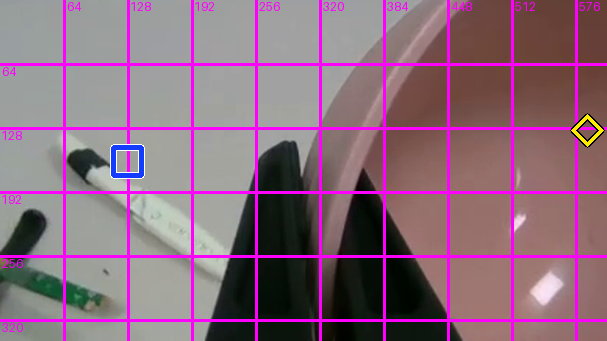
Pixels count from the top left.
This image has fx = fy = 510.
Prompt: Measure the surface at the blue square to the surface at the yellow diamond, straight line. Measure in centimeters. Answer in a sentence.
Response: They're about 35.3 cm apart.

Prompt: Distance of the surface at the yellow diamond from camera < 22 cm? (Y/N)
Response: Y.

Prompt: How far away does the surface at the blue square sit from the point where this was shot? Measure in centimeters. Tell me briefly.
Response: Approximately 42.3 cm.

